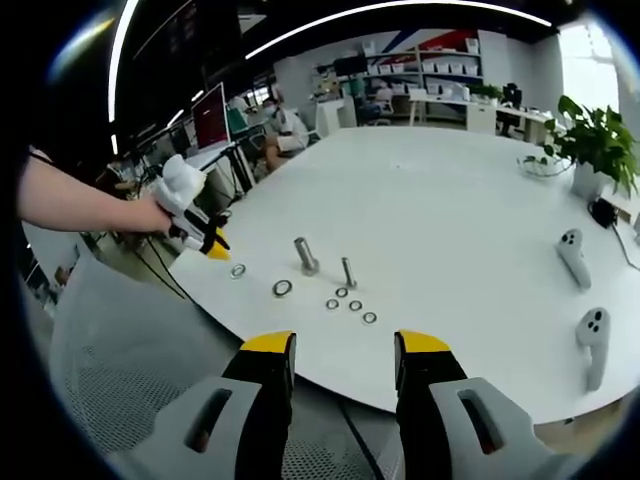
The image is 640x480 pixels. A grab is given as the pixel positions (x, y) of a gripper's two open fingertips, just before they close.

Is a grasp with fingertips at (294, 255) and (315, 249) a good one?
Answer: Yes

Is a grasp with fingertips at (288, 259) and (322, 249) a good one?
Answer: Yes

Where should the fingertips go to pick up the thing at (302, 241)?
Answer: [[289, 262], [321, 246]]

